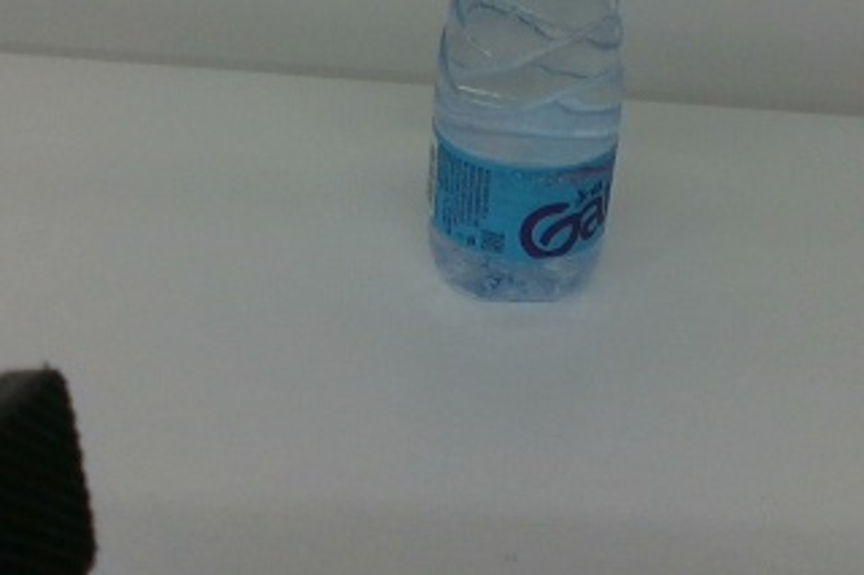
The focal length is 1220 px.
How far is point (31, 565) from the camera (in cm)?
11.2
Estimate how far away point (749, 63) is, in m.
0.652
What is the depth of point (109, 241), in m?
0.460
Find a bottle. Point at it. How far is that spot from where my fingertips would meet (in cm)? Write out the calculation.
Where the fingertips would meet: pixel (574, 476), depth ≈ 11.9 cm
Bottle: pixel (527, 76), depth ≈ 38.6 cm
Ahead = object depth − fingertip depth = 38.6 − 11.9 = 26.7 cm
Right of the fingertips ≈ 0.2 cm
Down from the fingertips ≈ -5.4 cm
Total distance = √(ahead² + right² + down²) = √(26.7² + 0.2² + (-5.4)²) = 27.2 cm
